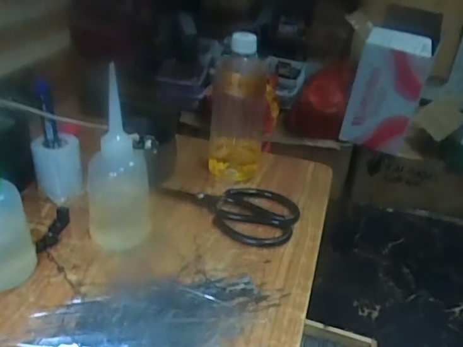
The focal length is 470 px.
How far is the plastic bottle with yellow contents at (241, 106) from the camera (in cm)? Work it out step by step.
Opposite edges: (243, 31), (232, 180)
True size ≈ 19.5 cm
Size in pixels = √((243 − 232)² + (180 − 31)²) = 149 px
Distance = focal length × true size ÷ size in pixels = 470 × 19.5 ÷ 149 = 61.5 cm
